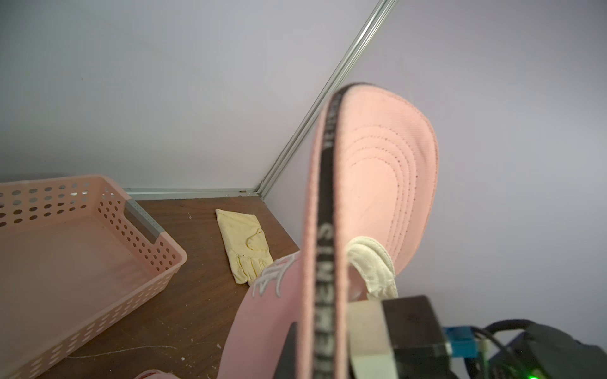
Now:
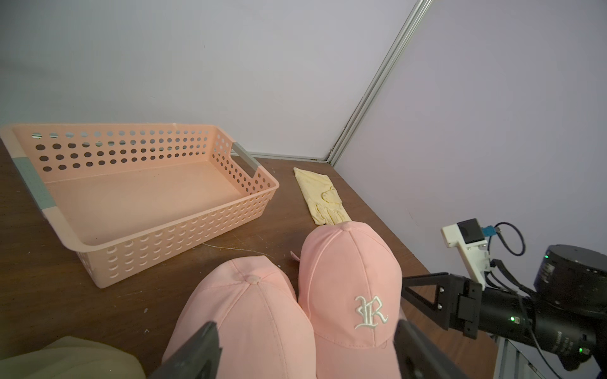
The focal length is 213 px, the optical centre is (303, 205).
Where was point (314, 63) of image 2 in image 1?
[240, 104]
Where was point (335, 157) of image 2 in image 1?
[265, 189]
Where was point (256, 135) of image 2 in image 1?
[168, 174]
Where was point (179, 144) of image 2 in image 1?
[36, 204]
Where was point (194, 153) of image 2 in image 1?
[67, 210]
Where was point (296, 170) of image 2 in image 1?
[218, 212]
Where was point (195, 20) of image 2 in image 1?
[62, 48]
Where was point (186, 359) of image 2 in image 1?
on the gripper
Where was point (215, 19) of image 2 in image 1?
[98, 50]
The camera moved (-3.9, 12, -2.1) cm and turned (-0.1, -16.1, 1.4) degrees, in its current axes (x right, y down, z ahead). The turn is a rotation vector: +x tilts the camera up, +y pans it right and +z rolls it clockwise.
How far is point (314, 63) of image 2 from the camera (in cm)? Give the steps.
Match in image 1: (240, 104)
Lens distortion: small, but non-square pixels can throw off triangulation
Depth by eye ≈ 55.7 cm
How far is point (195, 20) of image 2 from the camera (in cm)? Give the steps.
Match in image 1: (62, 48)
Lens distortion: small, but non-square pixels can throw off triangulation
Depth by eye ≈ 37.7 cm
